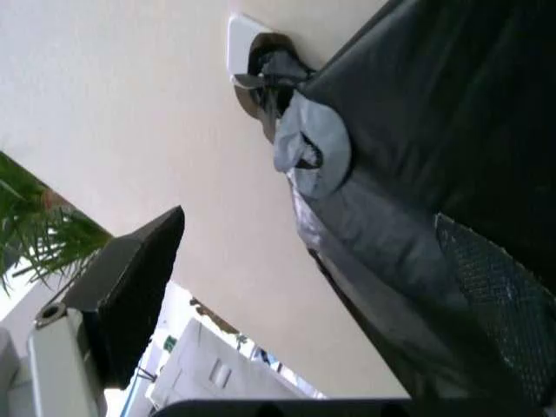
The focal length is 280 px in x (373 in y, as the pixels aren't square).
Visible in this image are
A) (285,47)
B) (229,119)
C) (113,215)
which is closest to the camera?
(285,47)

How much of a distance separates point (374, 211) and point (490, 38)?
0.10 meters

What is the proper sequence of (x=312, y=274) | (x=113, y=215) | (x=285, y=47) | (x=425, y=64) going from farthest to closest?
(x=113, y=215) > (x=312, y=274) > (x=285, y=47) > (x=425, y=64)

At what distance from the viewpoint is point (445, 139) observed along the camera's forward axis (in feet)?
0.57

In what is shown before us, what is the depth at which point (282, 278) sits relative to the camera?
47.3 centimetres

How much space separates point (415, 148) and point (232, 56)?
18.6 centimetres

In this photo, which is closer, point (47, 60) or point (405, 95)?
point (405, 95)

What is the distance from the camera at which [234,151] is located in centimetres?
36.3

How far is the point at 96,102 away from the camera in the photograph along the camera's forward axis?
0.43 metres

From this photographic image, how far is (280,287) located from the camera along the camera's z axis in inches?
19.39

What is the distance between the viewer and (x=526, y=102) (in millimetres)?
157

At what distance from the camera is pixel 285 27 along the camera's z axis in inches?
9.91

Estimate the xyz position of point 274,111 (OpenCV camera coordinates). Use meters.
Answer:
(0.000, -0.066, 0.248)

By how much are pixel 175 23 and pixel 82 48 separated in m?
0.18

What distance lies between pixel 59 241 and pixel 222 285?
1139 millimetres

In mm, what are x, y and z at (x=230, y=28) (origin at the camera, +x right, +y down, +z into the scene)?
(-42, -129, 263)

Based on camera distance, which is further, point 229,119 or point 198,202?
point 198,202

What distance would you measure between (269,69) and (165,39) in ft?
0.48

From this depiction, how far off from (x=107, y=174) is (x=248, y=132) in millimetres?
367

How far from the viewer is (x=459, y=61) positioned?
16.4 cm

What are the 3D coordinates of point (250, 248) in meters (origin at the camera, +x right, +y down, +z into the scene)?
(-0.040, 0.047, 0.467)

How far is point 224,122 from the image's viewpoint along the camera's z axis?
343 mm

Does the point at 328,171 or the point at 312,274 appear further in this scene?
the point at 312,274
